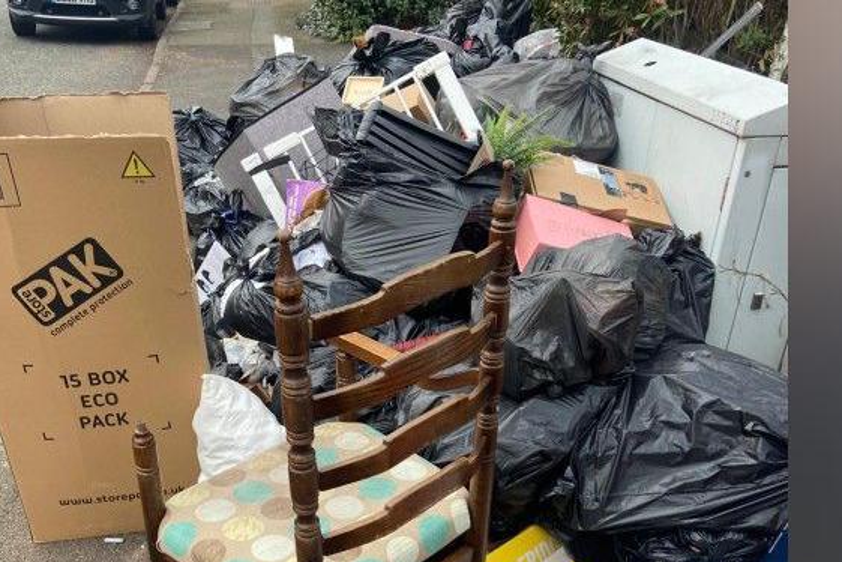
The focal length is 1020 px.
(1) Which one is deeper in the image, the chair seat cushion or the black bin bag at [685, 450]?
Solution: black bin bag
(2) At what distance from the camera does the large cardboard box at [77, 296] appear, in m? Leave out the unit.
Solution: 2.10
